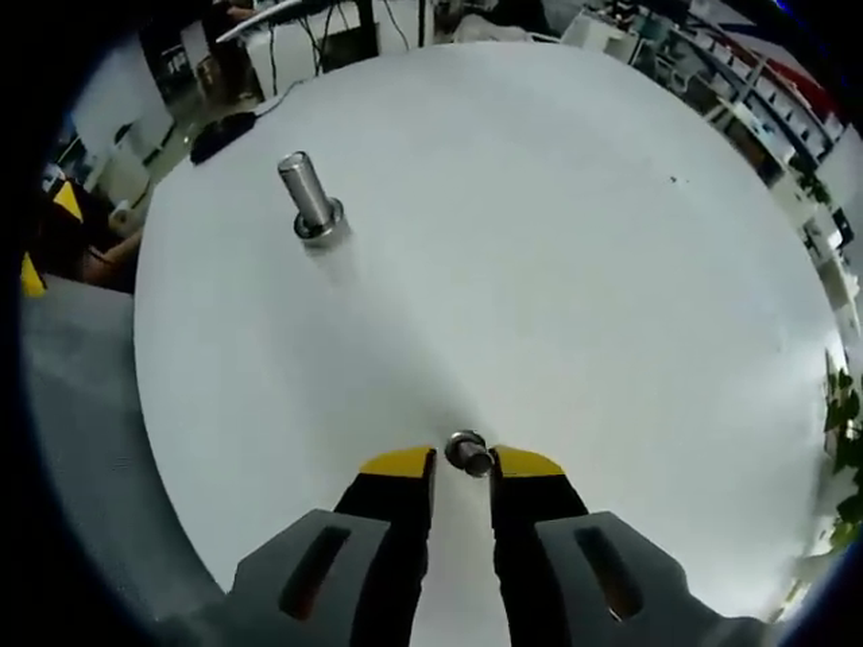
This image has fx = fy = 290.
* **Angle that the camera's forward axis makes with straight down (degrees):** 20 deg
